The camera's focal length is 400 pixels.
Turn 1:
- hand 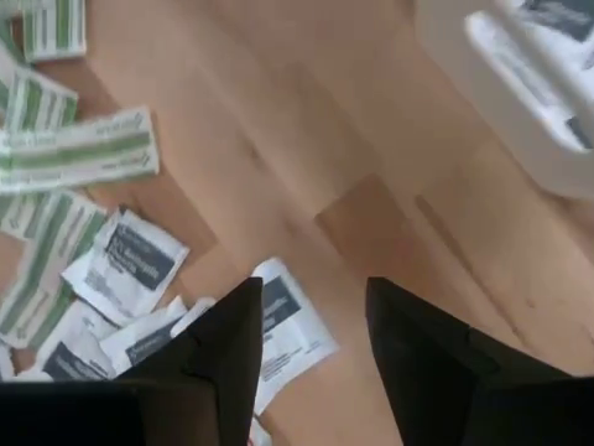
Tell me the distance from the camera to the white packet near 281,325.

7.8 inches

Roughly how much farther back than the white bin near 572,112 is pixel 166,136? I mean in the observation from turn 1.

3.5 inches

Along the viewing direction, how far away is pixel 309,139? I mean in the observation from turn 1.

7.7 inches

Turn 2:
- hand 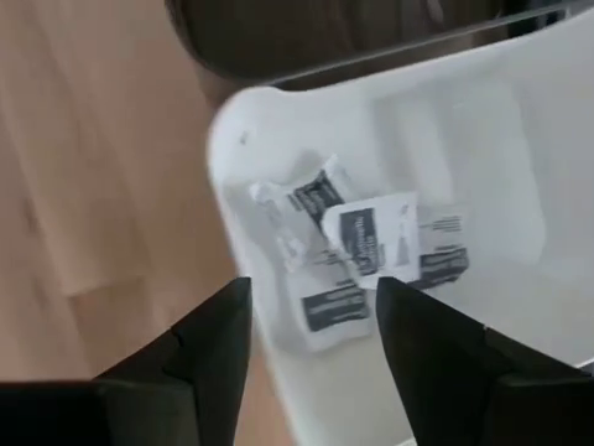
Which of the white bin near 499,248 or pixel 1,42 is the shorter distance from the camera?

Pixel 1,42

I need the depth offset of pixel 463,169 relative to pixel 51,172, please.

1.8 inches

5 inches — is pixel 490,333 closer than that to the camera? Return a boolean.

True

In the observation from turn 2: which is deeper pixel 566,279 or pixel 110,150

Pixel 566,279

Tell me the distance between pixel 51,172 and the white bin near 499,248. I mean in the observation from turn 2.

9.6 inches

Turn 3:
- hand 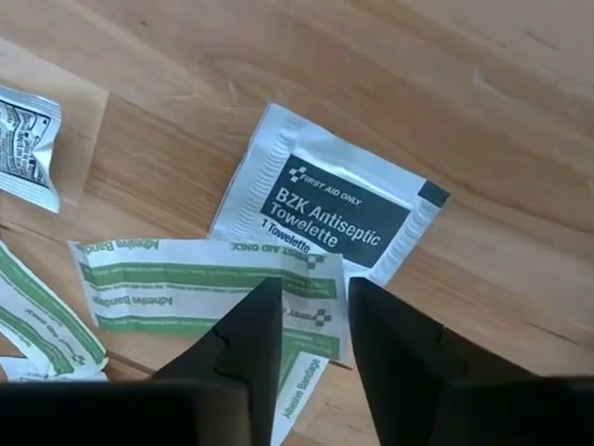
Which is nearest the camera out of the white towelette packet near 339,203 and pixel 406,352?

Pixel 406,352

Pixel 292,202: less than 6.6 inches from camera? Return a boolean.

True

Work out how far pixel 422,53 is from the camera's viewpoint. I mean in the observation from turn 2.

8.7 inches

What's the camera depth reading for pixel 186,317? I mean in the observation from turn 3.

5.1 inches

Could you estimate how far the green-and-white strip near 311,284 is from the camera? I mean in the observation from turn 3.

4.6 inches

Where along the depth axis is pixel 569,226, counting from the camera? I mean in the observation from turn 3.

4.1 inches

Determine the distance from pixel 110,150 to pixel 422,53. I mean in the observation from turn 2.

6.7 inches

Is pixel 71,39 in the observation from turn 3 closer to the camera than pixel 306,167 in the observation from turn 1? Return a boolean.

True

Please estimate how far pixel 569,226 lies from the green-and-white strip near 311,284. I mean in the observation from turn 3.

2.7 inches

